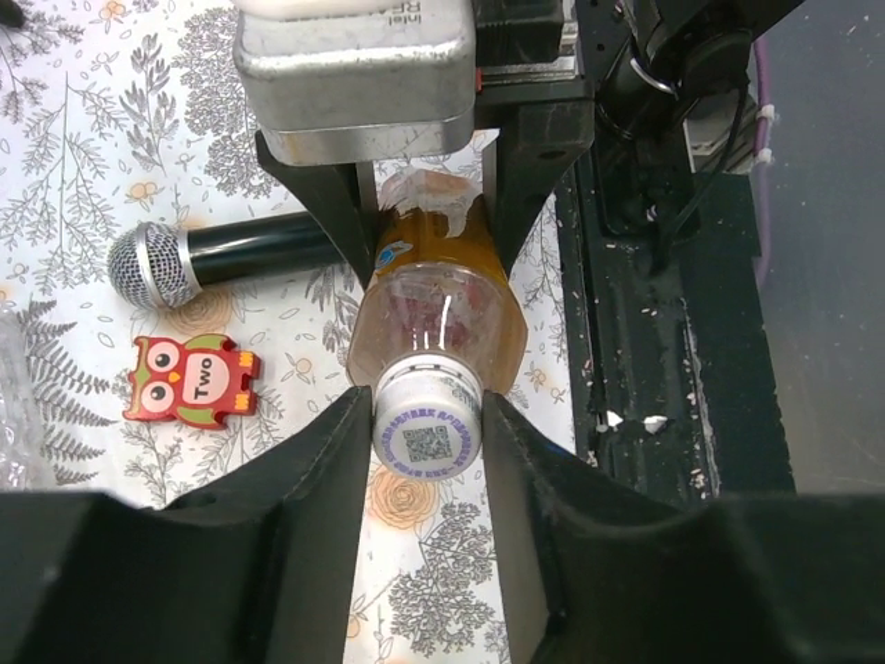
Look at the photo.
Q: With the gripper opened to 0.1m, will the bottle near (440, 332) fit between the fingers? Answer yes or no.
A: Yes
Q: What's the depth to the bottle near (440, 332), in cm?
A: 16.1cm
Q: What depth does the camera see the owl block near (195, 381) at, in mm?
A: 309mm
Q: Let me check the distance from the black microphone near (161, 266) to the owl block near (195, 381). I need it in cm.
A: 6.7cm
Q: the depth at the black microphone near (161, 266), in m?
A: 0.293m
